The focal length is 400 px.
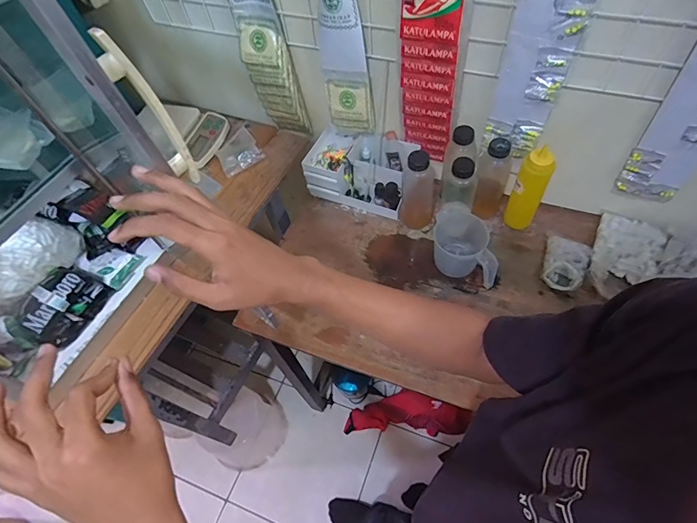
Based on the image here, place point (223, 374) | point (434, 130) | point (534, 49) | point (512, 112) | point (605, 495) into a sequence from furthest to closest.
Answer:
point (223, 374), point (434, 130), point (512, 112), point (534, 49), point (605, 495)

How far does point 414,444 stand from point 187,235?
1.211 m

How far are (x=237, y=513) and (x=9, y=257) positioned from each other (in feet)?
3.232

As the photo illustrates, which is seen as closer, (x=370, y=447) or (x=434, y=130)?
(x=434, y=130)

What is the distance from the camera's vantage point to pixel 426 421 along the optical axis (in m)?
1.318

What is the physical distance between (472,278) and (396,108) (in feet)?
1.246

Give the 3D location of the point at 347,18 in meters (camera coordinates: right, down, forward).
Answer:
(0.001, -0.412, 0.679)

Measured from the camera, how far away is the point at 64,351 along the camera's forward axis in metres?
0.662

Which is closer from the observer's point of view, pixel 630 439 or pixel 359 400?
pixel 630 439

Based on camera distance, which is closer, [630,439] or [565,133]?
[630,439]

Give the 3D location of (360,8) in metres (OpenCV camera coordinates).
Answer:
(0.022, -0.431, 0.683)

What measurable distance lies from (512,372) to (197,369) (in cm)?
98.2

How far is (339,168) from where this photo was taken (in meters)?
0.866

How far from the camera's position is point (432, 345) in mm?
407

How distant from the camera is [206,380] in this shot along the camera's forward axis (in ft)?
3.735

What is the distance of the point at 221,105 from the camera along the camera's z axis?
1022mm

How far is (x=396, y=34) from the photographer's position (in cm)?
67.9

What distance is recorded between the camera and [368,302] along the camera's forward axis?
0.389 m

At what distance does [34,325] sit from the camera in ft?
2.078

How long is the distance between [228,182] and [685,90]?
812 mm

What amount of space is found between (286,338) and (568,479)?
58.1cm

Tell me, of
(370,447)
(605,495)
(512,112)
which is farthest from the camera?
(370,447)

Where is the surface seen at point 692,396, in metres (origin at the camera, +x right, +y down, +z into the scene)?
(0.190, 0.074, 0.213)
